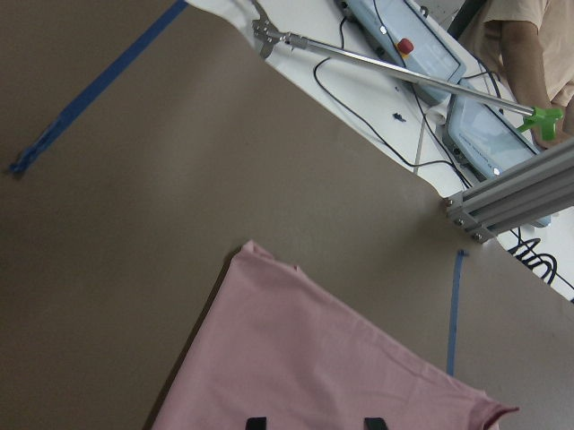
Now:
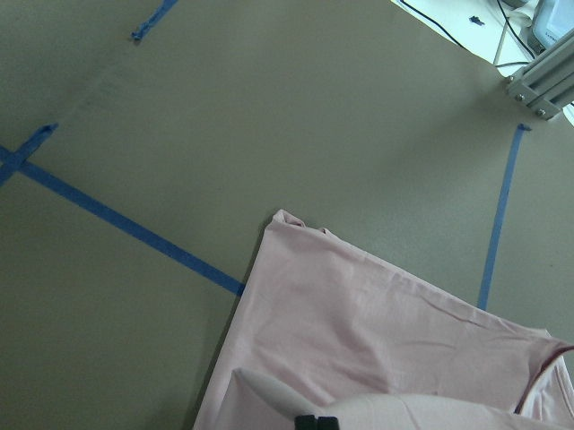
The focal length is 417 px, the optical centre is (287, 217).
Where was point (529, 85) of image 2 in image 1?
[469, 212]
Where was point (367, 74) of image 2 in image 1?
[316, 203]
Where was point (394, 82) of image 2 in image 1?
[343, 211]
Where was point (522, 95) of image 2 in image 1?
[461, 220]
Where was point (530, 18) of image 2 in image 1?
[444, 116]
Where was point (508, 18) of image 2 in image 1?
[425, 115]
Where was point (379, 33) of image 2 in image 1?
[326, 152]
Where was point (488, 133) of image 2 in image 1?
[434, 264]
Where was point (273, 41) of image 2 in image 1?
[212, 166]
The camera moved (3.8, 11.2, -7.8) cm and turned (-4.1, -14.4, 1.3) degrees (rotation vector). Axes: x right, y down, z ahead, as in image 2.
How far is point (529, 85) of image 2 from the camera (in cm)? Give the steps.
In image 1: (469, 212)
Lens distortion: small
Without the rotation = (469, 212) rotated by (4.1, 14.4, -1.3) degrees = (613, 172)
Shift in y = 172 − 85 = 87 px
Pixels from centre = 172 − 217 = -45 px
Depth = (focal length × move down − pixels from centre × move ahead) ÷ shift = (417 × 11.2 − (-45) × (-7.8)) ÷ 87 = (4670.4 − 351) ÷ 87 = 4319.4 ÷ 87 = 49.6 cm
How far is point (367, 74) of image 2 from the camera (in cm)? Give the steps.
In image 1: (316, 203)
Lens distortion: small
Without the rotation = (316, 203) rotated by (4.1, 14.4, -1.3) degrees = (425, 169)
Shift in y = 169 − 74 = 95 px
Pixels from centre = 169 − 217 = -48 px
Depth = (focal length × move down − pixels from centre × move ahead) ÷ shift = (417 × 11.2 − (-48) × (-7.8)) ÷ 95 = (4670.4 − 374.4) ÷ 95 = 4296 ÷ 95 = 45.2 cm
